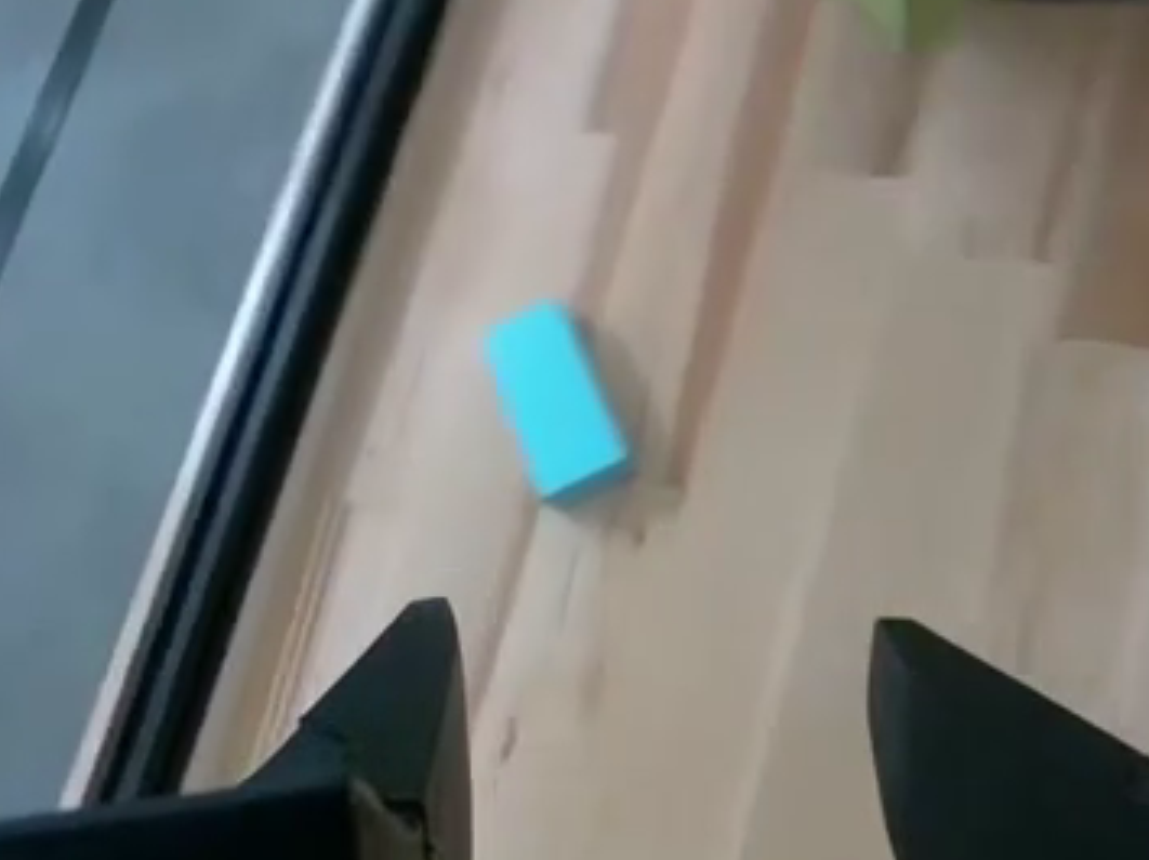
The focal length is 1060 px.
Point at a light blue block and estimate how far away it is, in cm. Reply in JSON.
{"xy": [556, 404], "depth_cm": 32.2}
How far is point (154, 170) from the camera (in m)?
1.638
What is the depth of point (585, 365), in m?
0.324
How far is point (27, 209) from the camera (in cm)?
169.1
